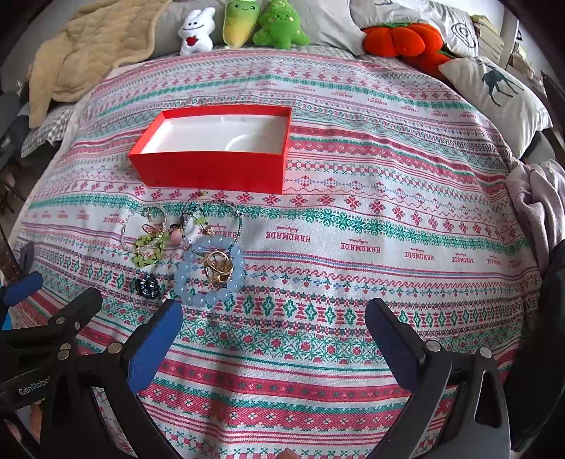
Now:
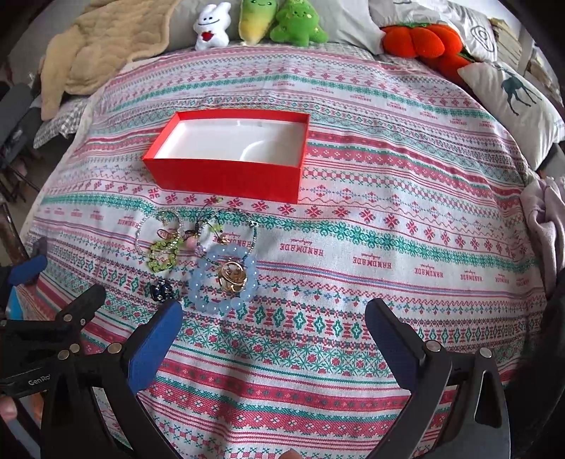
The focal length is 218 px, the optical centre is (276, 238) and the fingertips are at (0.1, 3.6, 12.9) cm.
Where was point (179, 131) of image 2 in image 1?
[164, 129]
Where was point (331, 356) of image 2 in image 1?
[326, 344]
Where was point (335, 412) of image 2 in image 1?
[335, 404]
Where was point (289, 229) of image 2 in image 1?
[274, 217]
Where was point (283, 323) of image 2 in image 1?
[272, 311]
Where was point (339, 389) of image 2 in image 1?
[337, 378]
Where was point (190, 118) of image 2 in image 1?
[175, 116]
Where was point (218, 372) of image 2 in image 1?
[207, 367]
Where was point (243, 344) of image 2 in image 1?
[232, 335]
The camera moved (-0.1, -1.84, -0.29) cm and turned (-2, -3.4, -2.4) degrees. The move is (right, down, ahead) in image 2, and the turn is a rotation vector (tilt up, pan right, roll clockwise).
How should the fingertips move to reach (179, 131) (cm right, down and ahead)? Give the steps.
Same point in image 1: (164, 129)
Lens distortion: too large to triangulate
Estimated depth ≈ 24.7 cm
Right of the camera ≈ -13.1 cm
Down from the camera ≈ -14.5 cm
From the fingertips = (right, down, depth) − fingertips = (-13.1, -14.5, 24.7) − (0.1, 3.6, 12.9) = (-13.2, -18.1, 11.8) cm
Between the fingers? no
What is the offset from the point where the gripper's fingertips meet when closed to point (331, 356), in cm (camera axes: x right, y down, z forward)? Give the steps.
Same point in image 1: (326, 344)
Lens distortion: too large to triangulate
Estimated depth ≈ 16.0 cm
Right of the camera ≈ 4.7 cm
Down from the camera ≈ 10.0 cm
From the fingertips = (right, down, depth) − fingertips = (4.7, 10.0, 16.0) − (0.1, 3.6, 12.9) = (4.6, 6.4, 3.1) cm
Between the fingers? no
